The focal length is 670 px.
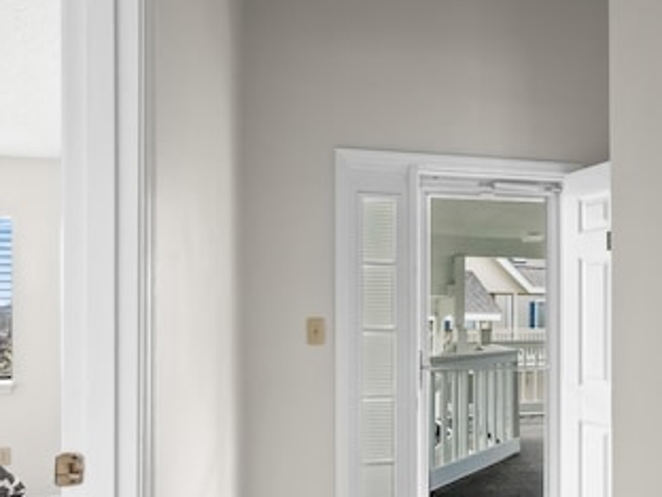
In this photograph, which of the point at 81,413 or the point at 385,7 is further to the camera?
the point at 385,7

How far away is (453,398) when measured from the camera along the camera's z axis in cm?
500

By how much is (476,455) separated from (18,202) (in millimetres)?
3835

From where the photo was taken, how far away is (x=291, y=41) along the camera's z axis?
10.8 ft

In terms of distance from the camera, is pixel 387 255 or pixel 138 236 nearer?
pixel 138 236

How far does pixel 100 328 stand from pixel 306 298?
1925mm

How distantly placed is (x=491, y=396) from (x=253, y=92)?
3.23m

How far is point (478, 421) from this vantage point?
5.12 meters

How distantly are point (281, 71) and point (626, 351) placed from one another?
2347 millimetres

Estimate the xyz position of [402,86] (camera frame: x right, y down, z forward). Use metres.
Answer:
(0.36, -0.78, 3.31)

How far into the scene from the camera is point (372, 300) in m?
3.22

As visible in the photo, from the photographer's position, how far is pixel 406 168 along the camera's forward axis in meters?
3.25

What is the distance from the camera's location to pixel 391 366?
3197 mm

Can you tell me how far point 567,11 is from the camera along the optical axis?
3490 mm

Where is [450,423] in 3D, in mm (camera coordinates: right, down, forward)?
(909, 1330, 4915)

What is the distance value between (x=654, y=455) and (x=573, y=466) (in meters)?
2.13

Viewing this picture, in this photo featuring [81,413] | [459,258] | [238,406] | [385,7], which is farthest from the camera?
[459,258]

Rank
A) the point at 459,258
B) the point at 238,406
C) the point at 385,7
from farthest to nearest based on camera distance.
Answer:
the point at 459,258 > the point at 385,7 > the point at 238,406

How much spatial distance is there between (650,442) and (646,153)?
590mm

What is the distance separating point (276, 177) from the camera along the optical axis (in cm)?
319

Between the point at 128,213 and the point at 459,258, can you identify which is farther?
the point at 459,258

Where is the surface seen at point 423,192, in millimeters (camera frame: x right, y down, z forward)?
(473, -280, 3364)

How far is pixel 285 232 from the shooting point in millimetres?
3168
